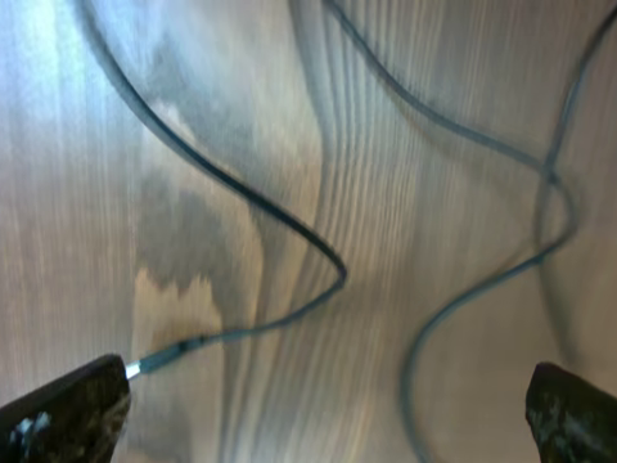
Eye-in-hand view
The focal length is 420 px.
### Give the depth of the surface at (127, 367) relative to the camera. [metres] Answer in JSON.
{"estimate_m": 0.27}

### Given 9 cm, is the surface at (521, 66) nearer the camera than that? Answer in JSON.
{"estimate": false}

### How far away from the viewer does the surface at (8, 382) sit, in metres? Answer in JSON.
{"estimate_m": 0.27}

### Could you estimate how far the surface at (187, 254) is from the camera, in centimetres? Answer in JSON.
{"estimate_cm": 25}

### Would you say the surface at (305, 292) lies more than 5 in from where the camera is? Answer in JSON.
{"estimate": true}

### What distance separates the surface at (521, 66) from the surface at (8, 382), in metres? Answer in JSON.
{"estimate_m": 0.36}

